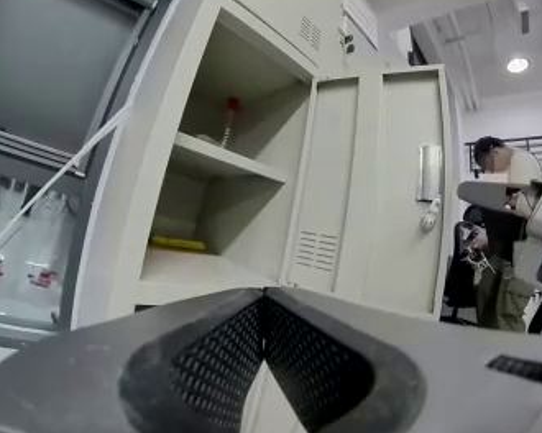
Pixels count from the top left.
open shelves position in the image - (220, 158)
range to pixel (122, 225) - 28.0 centimetres
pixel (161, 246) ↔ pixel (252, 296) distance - 53.4 centimetres
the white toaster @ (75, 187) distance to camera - Can't see any white toaster
